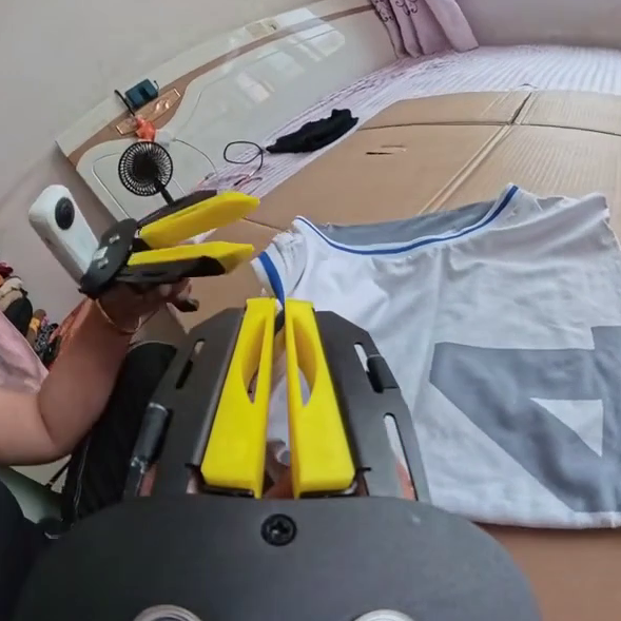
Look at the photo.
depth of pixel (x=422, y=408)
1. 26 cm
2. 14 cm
1. 26 cm
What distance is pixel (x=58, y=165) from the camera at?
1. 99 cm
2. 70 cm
1. 99 cm
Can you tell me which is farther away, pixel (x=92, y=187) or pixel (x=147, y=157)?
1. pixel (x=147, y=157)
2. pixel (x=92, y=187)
2. pixel (x=92, y=187)
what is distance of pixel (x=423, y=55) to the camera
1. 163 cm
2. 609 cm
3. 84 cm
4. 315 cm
1. 163 cm
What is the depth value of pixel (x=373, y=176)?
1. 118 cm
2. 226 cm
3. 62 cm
3. 62 cm
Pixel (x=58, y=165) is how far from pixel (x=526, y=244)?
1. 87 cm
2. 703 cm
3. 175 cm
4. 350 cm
3. 175 cm
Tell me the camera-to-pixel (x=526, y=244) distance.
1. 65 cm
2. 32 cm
2. 32 cm
